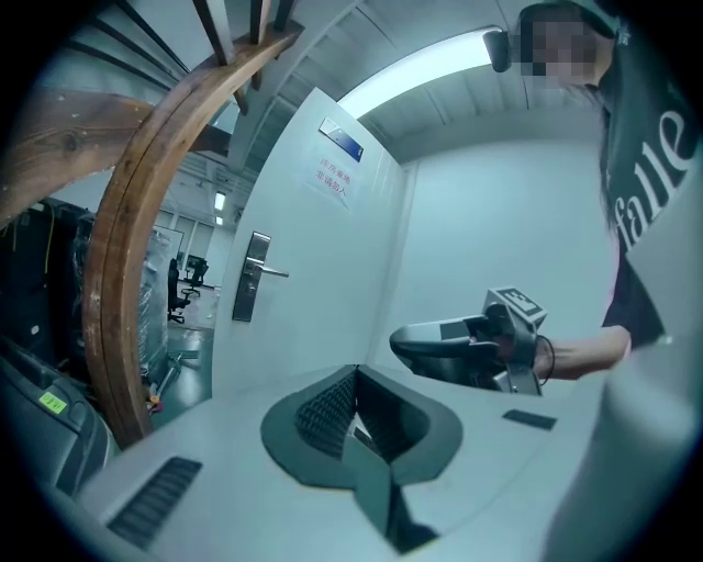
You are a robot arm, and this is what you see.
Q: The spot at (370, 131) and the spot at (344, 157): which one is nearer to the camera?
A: Between the spot at (370, 131) and the spot at (344, 157), the one closer to the camera is the spot at (344, 157).
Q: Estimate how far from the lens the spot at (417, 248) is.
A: In this image, the depth of the spot at (417, 248) is roughly 40.0 inches.
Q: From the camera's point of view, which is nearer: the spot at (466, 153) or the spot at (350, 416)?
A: In this photo, of the spot at (466, 153) and the spot at (350, 416), the one closer to the camera is the spot at (350, 416).
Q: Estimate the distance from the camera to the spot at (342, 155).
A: The spot at (342, 155) is at a depth of 30.0 inches.
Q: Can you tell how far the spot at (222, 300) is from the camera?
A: The spot at (222, 300) sits 20.1 inches from the camera.
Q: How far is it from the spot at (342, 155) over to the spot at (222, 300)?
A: A string stretched from the spot at (342, 155) to the spot at (222, 300) would measure 35.1 inches.
